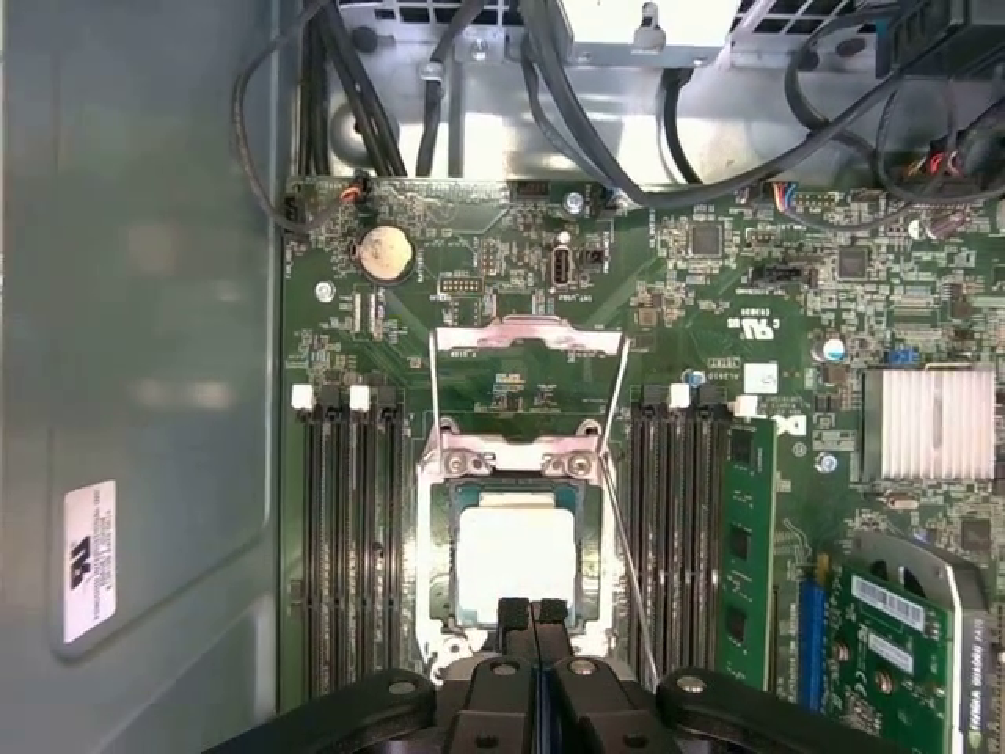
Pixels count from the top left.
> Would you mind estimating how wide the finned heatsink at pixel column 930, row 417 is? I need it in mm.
Edge to edge, the finned heatsink at pixel column 930, row 417 spans 48 mm.
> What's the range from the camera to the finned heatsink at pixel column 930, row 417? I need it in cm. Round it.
The camera sees the finned heatsink at pixel column 930, row 417 at a depth of 23 cm.
